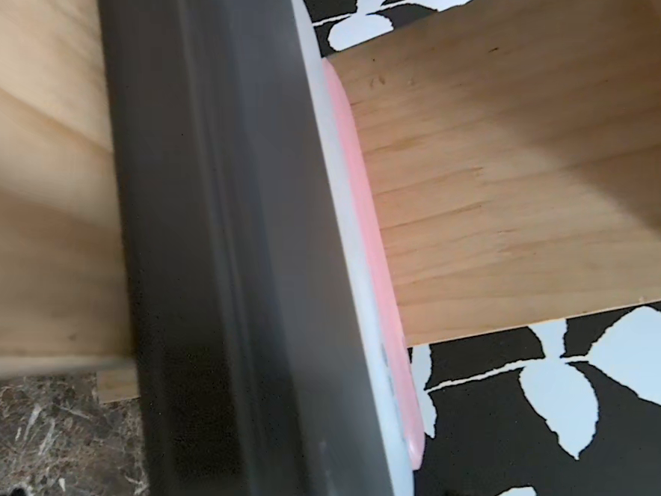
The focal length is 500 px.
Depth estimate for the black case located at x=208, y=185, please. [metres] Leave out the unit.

0.072

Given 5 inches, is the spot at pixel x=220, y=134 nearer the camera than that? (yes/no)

yes

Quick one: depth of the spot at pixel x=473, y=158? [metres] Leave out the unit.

0.335

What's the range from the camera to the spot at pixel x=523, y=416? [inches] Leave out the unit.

27.1

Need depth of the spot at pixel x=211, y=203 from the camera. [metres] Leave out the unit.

0.072

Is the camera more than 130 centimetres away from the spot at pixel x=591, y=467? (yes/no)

no

